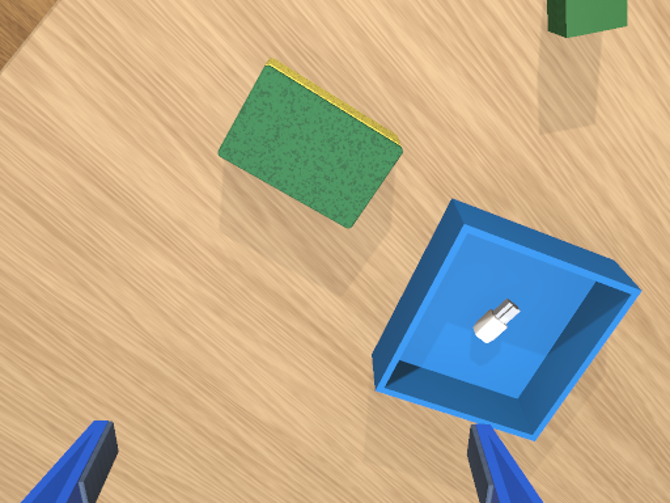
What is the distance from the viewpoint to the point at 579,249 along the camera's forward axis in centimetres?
43.7

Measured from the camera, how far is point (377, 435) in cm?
52.2

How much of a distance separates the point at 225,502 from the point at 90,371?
0.578 feet

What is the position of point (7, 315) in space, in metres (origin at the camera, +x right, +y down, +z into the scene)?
(-0.251, 0.049, 0.468)

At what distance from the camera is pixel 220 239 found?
0.440 m

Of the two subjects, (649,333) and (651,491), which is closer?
(649,333)

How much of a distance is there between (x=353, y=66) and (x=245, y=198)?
116 millimetres

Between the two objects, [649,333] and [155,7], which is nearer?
[155,7]

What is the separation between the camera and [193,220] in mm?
433

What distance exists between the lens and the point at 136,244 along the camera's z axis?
0.441 m

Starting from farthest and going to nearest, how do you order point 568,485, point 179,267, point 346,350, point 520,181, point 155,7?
1. point 568,485
2. point 346,350
3. point 179,267
4. point 520,181
5. point 155,7

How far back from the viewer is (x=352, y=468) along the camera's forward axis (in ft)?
1.768

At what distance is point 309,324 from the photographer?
47.2cm

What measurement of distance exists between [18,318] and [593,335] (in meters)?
0.427

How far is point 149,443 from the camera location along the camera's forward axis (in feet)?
1.723

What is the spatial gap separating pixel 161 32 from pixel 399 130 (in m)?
0.162

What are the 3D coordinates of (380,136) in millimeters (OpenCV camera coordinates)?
(28, -70, 374)

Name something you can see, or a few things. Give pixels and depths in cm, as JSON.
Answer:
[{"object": "sponge", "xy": [310, 144], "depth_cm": 37.6}, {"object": "tray", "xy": [531, 341], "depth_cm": 47.6}, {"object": "plug", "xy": [495, 321], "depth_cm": 45.1}]
